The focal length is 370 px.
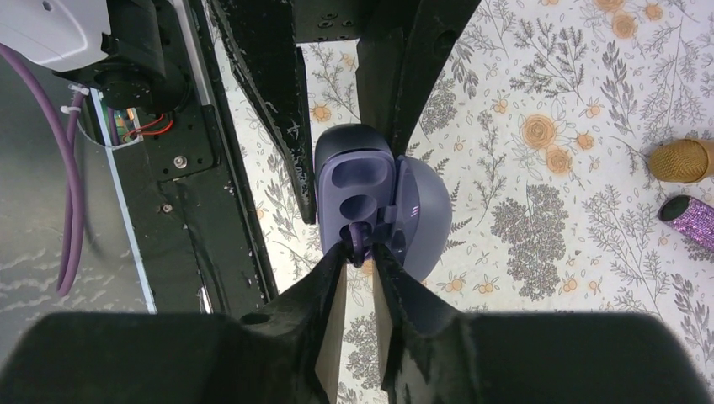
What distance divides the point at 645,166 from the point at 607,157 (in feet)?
0.15

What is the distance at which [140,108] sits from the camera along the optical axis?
0.40m

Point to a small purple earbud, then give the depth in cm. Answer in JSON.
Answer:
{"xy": [358, 235], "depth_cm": 14.1}

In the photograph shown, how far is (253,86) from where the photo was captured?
107 millimetres

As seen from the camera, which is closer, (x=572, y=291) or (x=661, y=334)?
(x=661, y=334)

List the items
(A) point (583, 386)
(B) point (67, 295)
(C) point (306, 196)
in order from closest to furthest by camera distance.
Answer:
(A) point (583, 386) → (C) point (306, 196) → (B) point (67, 295)

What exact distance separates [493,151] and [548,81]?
0.344 ft

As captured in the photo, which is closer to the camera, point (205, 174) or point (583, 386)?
point (583, 386)

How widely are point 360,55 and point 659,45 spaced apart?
45.1 centimetres

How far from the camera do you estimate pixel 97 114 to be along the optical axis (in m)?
0.41

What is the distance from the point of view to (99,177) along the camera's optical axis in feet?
1.34

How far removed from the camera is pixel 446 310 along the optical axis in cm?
7.9

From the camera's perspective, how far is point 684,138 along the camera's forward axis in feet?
1.28

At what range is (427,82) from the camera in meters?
0.12

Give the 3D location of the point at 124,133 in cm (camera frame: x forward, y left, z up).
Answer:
(41.0, 26.9, 8.3)

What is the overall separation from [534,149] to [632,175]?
0.12 meters

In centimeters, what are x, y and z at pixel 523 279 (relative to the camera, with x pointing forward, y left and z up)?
(41.1, -18.5, -8.3)

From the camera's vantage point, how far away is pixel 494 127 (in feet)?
1.36
